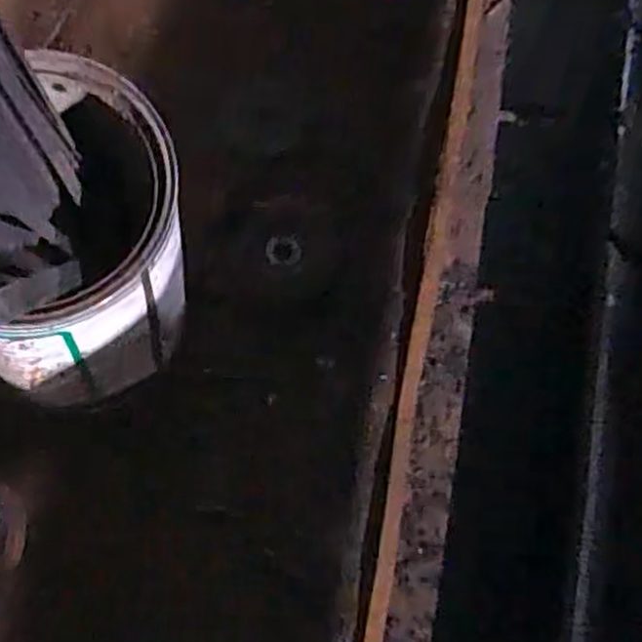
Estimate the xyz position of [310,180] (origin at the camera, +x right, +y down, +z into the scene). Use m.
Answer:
(-0.012, -0.114, 0.670)

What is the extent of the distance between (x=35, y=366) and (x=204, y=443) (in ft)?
0.572

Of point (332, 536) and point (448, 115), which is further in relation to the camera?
point (448, 115)

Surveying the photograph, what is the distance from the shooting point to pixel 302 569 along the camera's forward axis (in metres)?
0.569

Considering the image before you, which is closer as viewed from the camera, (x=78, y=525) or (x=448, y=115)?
(x=78, y=525)

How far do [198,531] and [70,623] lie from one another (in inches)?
4.77

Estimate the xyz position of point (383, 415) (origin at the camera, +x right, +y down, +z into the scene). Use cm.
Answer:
(4.8, 7.7, 61.8)

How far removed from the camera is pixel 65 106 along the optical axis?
486 mm

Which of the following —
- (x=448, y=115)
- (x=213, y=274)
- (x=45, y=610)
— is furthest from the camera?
(x=448, y=115)

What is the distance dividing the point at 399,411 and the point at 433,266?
12.4cm

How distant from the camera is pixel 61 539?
1.778 feet

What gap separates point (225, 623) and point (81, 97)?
0.387 m

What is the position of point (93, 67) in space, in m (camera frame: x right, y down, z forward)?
(-0.131, -0.142, 0.444)

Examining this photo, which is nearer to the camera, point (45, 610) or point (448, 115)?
point (45, 610)

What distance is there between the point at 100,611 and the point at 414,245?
38.8 cm

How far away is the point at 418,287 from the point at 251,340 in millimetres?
145

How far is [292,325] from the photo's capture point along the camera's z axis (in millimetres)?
624

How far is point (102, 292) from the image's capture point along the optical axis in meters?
0.399

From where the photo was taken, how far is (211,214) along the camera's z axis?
2.109ft

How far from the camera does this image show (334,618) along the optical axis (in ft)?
1.843

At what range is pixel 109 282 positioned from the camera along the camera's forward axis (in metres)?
0.401

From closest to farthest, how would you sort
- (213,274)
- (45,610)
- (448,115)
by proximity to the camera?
(45,610), (213,274), (448,115)

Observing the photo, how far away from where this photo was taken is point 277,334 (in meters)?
0.620
